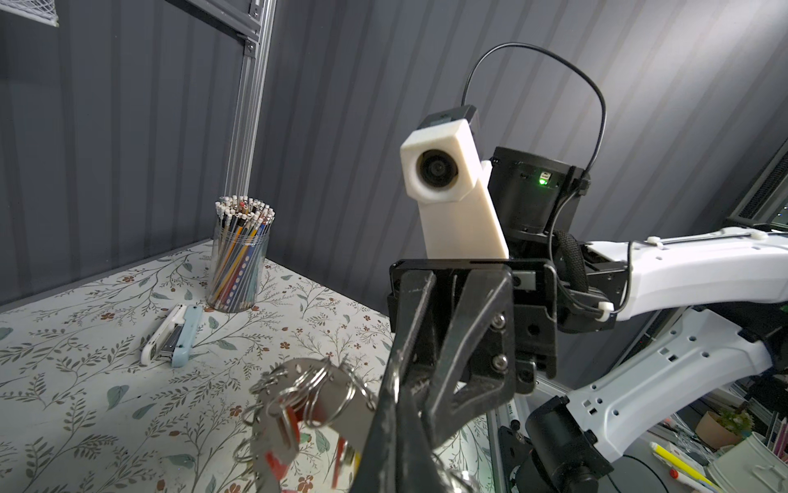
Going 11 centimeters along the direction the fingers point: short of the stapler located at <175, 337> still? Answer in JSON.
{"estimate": true}
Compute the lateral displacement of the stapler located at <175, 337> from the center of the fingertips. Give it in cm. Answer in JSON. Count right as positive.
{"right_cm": -31.2}
